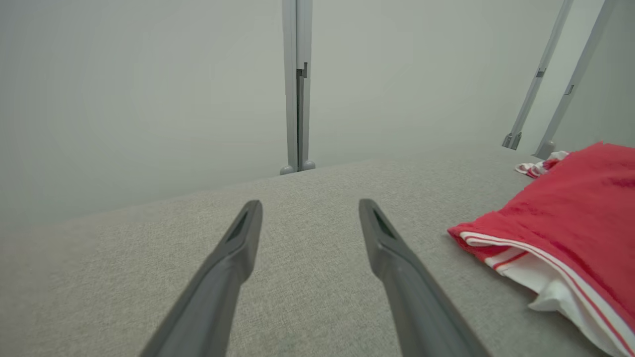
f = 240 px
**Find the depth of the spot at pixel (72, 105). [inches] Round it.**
Around 17 inches.

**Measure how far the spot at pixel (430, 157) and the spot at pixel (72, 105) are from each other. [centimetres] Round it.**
Around 68 centimetres.

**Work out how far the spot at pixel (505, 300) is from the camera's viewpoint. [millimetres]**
Around 189 millimetres.

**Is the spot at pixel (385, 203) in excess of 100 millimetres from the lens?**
Yes.

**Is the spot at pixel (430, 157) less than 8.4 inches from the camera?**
No.

